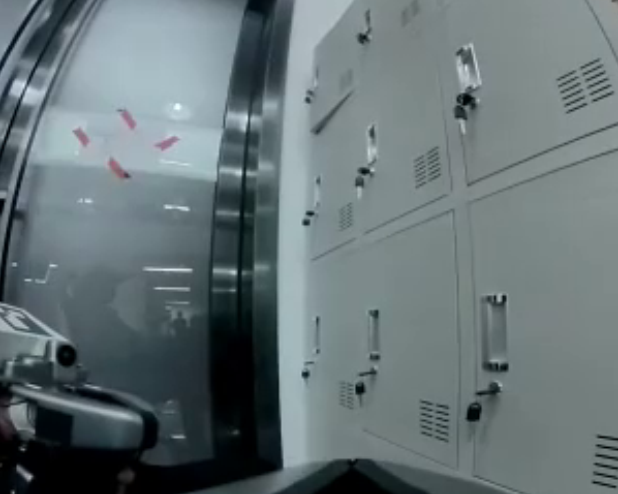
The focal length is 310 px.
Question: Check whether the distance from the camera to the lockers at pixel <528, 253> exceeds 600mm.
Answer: no

